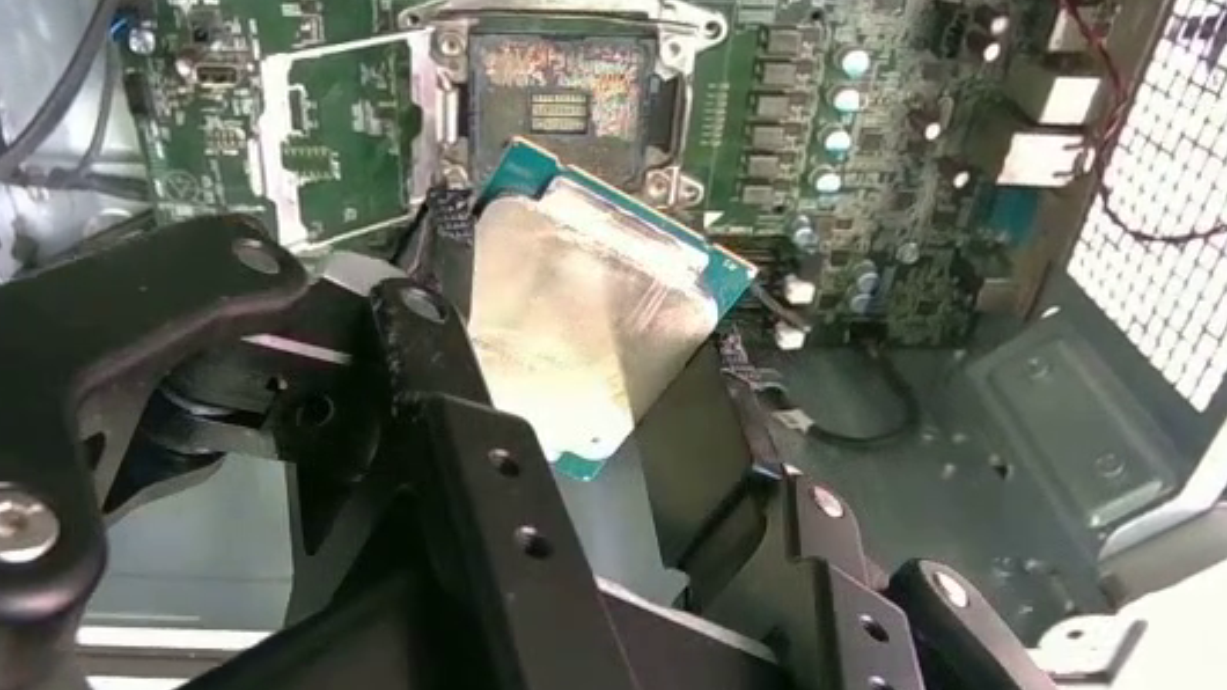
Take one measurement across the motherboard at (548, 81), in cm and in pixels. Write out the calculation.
True size ≈ 30.0 cm
Endpoints: (126, 81), (1100, 81)
Apparent size = 1100 − 126 = 974 px
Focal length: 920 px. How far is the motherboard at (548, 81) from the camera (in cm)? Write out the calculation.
Distance from the camera = focal length × true size ÷ apparent size = 920 × 30.0 ÷ 974 = 28.3 cm
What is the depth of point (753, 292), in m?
0.335
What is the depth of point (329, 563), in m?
0.099
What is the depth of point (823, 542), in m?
0.108
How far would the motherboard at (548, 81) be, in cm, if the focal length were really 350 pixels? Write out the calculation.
Distance from the camera = focal length × true size ÷ apparent size = 350 × 30.0 ÷ 974 = 10.8 cm
